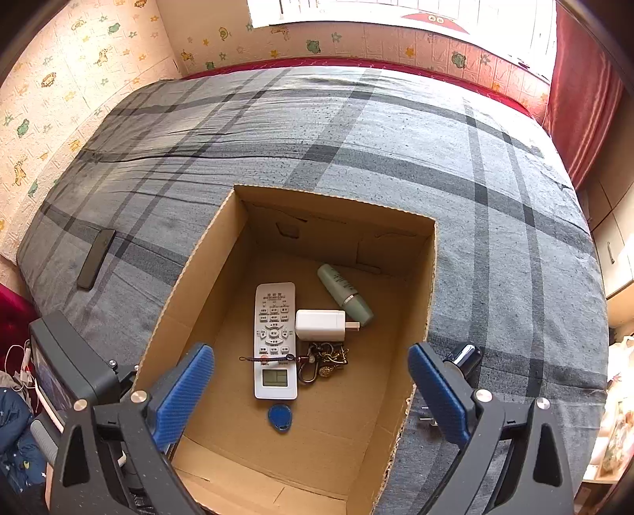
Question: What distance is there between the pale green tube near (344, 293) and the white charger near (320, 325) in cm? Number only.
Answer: 5.2

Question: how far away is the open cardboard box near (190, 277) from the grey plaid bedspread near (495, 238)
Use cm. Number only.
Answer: 42.1

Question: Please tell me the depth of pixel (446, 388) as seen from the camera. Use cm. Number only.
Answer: 7.4

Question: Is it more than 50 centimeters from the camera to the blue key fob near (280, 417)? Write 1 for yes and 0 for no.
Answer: 0

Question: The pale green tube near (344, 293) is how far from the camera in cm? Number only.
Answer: 27.3

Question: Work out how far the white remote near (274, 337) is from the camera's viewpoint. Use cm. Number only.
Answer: 25.9

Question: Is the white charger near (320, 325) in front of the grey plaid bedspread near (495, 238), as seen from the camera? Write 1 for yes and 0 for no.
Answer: 1

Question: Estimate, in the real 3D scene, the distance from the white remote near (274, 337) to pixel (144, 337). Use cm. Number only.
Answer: 21.1

